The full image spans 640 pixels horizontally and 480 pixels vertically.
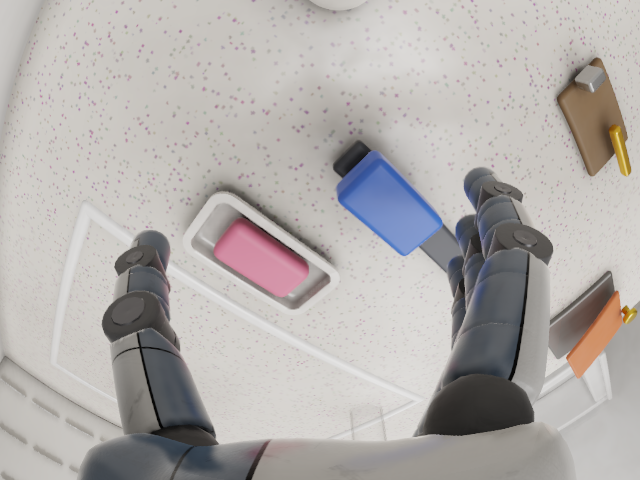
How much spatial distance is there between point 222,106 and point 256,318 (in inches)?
8.22

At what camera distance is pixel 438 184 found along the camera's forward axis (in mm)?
239

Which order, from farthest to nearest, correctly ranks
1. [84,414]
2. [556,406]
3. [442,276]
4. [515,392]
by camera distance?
[556,406] > [84,414] > [442,276] > [515,392]

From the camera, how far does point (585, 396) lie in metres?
1.667

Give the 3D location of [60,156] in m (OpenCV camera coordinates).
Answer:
(-0.236, -0.076, 0.210)

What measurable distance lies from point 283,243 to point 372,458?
0.779 feet

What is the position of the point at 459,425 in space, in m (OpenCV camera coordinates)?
(0.020, 0.026, 0.036)

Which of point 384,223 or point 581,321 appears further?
point 581,321

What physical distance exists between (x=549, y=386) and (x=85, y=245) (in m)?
1.895

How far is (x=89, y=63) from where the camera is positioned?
6.72 inches

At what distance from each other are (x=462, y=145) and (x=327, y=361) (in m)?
0.278

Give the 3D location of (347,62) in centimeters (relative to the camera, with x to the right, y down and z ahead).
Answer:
(1.9, -12.0, 18.8)

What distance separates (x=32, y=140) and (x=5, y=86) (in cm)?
6.3

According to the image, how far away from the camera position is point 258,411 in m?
0.445

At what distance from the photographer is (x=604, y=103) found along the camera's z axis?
0.591 ft

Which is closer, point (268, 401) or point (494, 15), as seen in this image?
point (494, 15)

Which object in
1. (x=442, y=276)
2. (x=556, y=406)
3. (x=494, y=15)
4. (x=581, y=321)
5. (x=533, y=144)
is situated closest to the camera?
(x=494, y=15)

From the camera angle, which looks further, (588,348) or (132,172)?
(588,348)

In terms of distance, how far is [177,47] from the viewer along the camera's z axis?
17.5 cm

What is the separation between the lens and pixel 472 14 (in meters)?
0.164

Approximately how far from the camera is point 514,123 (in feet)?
0.683

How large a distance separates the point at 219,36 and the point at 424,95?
0.489 feet

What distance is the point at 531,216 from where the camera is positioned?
0.842 ft
